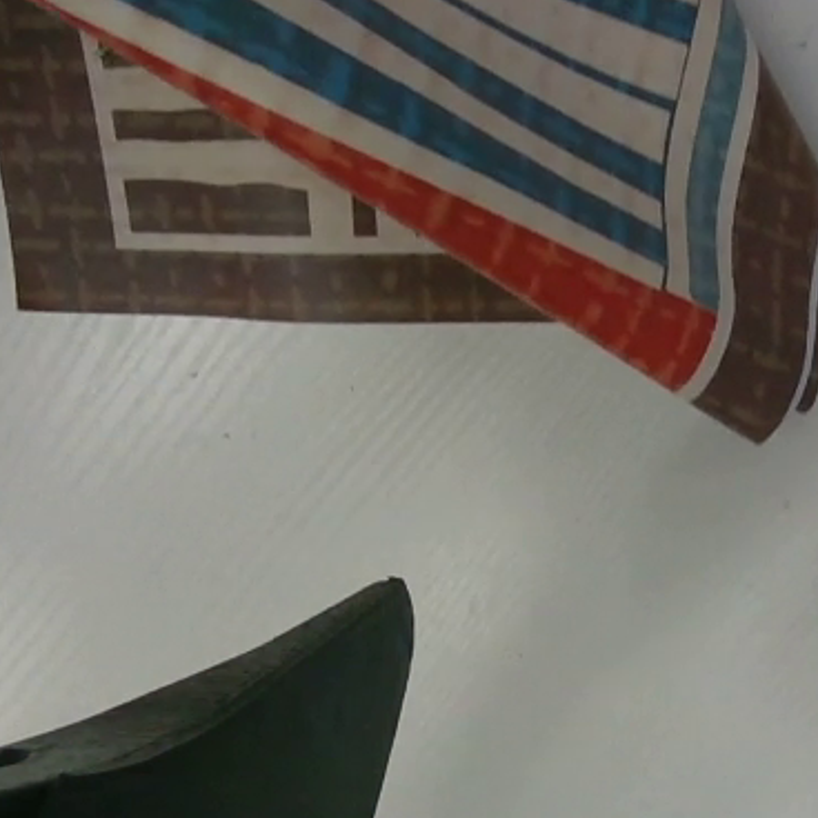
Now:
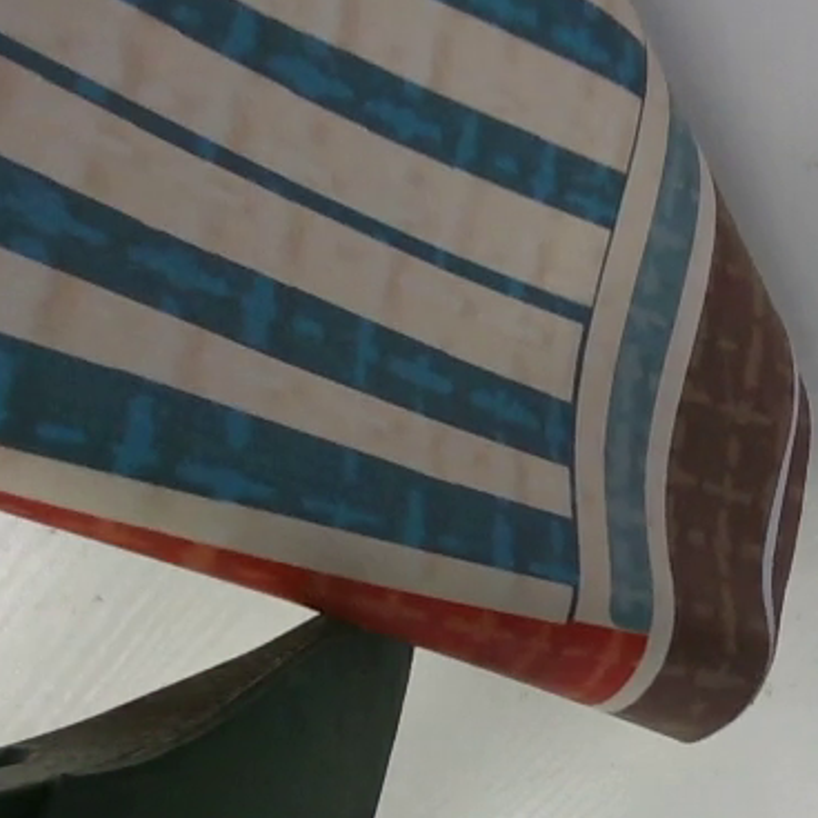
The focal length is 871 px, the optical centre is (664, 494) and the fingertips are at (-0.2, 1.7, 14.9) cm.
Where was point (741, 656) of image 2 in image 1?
[785, 349]
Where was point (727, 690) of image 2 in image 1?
[778, 373]
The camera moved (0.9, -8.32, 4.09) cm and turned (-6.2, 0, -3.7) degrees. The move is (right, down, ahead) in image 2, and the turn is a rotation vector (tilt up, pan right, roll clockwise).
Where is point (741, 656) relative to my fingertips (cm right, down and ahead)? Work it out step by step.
In image 1: (785, 349)
Lens distortion: small
Corrected for the turn = (785, 349) rotated by (6.2, 0, 3.7) degrees = (800, 258)
Shift in y = 258 − 656 = -398 px
Pixels from centre = 258 − 494 = -236 px
Depth = (focal length × move down − pixels from centre × move ahead) / shift = (871 × (-8.32) − (-236) × 4.09) / (-398) = (-7246.72 − (-965.24)) / (-398) = -6281.48 / (-398) = 15.8 cm
Right of the camera = (x − centre x) × depth / focal length = (741 − 664) × 15.8 / 871 = 1.4 cm
Down from the camera = (y − centre y) × depth / focal length = (656 − 494) × 15.8 / 871 = 2.9 cm
Offset = (right, down, depth) − fingertips = (1.4, 2.9, 15.8) − (-0.2, 1.7, 14.9) = (1.6, 1.2, 0.9) cm
Is that point where the fingertips would close? maybe
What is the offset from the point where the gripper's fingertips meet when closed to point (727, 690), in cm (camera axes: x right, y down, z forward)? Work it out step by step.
In image 1: (778, 373)
Lens distortion: small
Corrected for the turn = (778, 373) rotated by (6.2, 0, 3.7) degrees = (791, 283)
Shift in y = 283 − 690 = -407 px
Pixels from centre = 283 − 494 = -211 px
Depth = (focal length × move down − pixels from centre × move ahead) / shift = (871 × (-8.32) − (-211) × 4.09) / (-407) = (-7246.72 − (-862.99)) / (-407) = -6383.73 / (-407) = 15.7 cm
Right of the camera = (x − centre x) × depth / focal length = (727 − 664) × 15.7 / 871 = 1.1 cm
Down from the camera = (y − centre y) × depth / focal length = (690 − 494) × 15.7 / 871 = 3.5 cm
Offset = (right, down, depth) − fingertips = (1.1, 3.5, 15.7) − (-0.2, 1.7, 14.9) = (1.3, 1.8, 0.8) cm
Is that point where the fingertips would close? maybe
